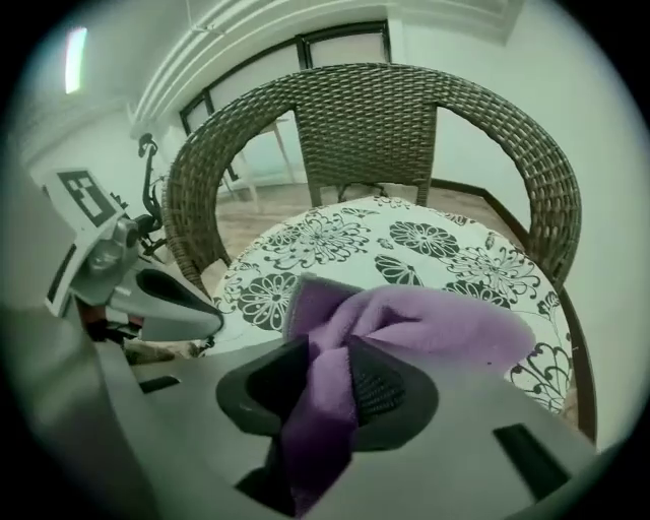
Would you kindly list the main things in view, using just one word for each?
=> Chair, cushion, cloth, gripper, light, window, wall, floor
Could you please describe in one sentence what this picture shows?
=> A gripper holds a purple cloth over a wicker chair with a black-and-white floral cushion, while another white device with a patterned marker sits at the left of a pale room.
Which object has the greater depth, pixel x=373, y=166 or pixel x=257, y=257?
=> pixel x=373, y=166
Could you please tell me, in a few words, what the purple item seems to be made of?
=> Soft, fuzzy fabric
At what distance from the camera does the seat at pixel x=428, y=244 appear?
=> 19.3 cm
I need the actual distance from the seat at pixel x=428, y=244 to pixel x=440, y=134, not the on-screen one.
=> 168.0 cm
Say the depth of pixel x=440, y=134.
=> 100.2 cm
